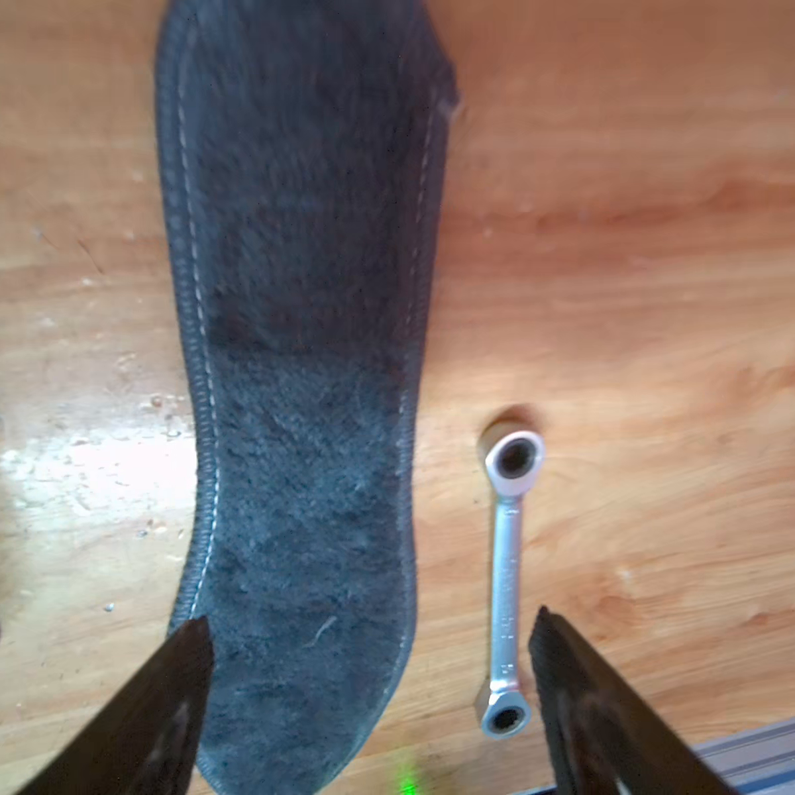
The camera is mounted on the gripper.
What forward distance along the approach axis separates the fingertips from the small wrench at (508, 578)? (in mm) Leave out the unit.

52

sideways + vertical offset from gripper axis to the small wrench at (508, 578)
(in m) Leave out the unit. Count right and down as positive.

[0.047, 0.040]

